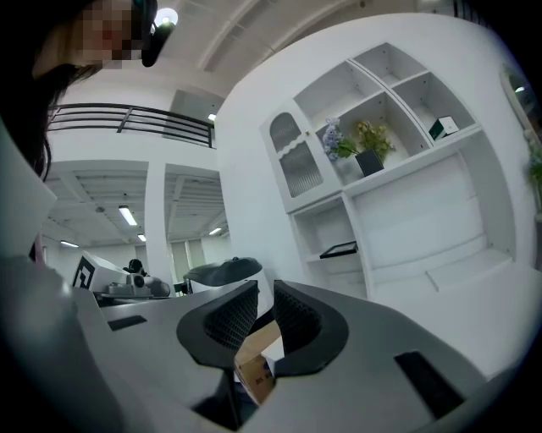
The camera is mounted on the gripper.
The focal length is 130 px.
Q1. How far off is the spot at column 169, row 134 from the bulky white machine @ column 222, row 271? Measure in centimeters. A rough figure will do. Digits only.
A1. 238

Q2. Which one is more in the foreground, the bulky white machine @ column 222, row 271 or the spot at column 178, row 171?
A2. bulky white machine @ column 222, row 271

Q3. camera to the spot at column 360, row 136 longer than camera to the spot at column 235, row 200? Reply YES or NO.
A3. NO

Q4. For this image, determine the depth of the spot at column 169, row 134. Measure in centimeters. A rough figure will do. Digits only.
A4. 160

